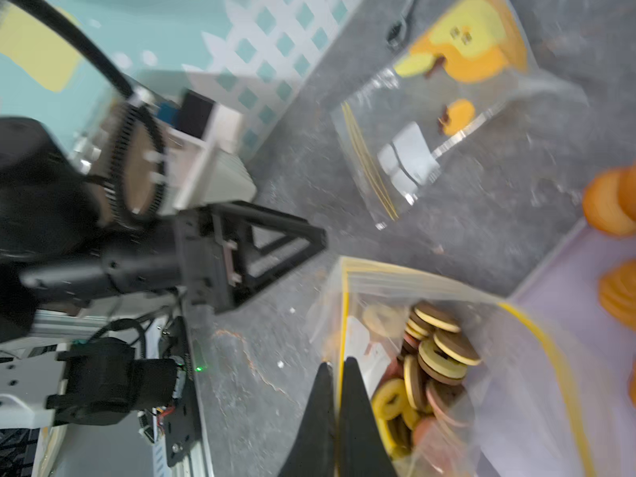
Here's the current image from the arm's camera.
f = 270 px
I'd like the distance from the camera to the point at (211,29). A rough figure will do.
About 45cm.
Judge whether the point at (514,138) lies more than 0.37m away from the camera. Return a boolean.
False
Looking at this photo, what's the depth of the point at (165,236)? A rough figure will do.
About 20cm.
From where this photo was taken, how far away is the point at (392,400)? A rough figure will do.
About 19cm.
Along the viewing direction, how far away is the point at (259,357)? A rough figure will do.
About 36cm.
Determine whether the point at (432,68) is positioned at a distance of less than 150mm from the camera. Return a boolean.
False
